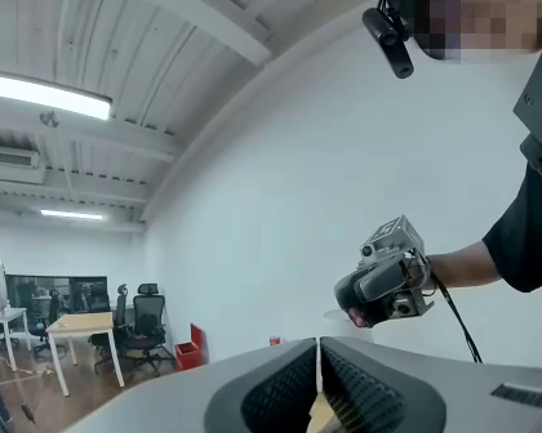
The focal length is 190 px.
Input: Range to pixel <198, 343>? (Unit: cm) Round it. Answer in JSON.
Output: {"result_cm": 165}
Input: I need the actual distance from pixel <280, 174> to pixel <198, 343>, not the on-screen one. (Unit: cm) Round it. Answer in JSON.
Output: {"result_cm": 171}
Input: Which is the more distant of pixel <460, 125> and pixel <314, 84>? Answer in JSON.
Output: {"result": "pixel <314, 84>"}
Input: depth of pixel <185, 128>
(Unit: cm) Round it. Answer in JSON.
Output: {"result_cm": 233}
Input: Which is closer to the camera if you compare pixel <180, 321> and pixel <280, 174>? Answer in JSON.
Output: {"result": "pixel <280, 174>"}
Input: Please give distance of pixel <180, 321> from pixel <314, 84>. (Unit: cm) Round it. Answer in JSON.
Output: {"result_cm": 269}
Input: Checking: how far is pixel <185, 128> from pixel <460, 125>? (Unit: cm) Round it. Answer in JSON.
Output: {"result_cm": 265}
